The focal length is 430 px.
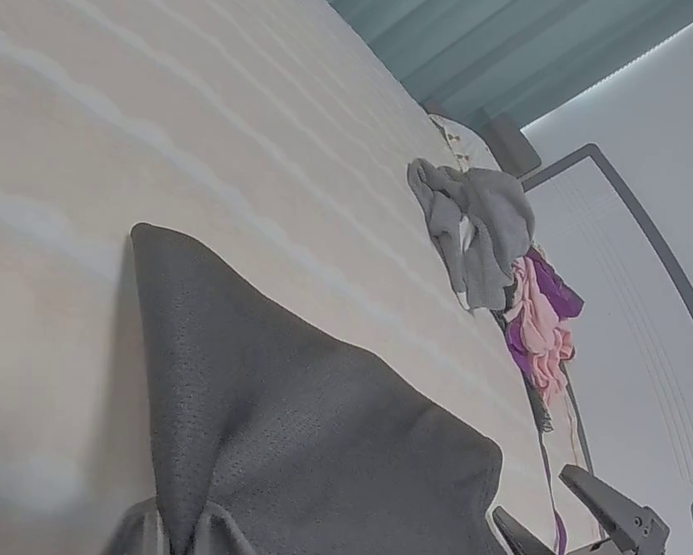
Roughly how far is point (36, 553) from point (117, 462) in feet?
0.11

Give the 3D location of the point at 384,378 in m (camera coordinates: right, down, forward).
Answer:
(0.020, 0.050, 0.223)

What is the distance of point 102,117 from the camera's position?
6.10 inches

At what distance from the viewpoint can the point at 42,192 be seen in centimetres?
11.6

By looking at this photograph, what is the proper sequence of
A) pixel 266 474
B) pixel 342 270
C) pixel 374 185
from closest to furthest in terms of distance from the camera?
pixel 266 474, pixel 342 270, pixel 374 185

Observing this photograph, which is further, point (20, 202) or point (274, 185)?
point (274, 185)

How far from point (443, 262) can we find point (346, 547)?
0.42 meters

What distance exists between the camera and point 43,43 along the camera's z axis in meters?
0.14

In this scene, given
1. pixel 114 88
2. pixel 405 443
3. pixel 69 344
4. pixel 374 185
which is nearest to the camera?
pixel 69 344

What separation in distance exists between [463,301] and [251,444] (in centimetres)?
43.2

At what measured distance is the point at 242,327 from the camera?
14.9cm

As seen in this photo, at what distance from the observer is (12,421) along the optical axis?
0.264 feet

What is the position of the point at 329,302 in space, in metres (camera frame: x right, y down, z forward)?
(-0.009, 0.014, 0.250)

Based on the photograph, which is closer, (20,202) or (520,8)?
(20,202)

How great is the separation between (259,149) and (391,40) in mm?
1510

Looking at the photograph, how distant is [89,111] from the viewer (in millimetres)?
149

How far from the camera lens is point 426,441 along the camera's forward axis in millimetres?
247

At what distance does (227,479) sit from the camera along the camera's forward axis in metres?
0.12

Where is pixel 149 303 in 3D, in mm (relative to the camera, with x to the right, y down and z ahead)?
(-58, 8, 120)

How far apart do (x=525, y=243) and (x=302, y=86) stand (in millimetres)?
374

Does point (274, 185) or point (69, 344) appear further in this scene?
point (274, 185)

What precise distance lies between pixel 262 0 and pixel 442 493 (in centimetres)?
54.6

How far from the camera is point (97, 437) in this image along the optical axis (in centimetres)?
9.9
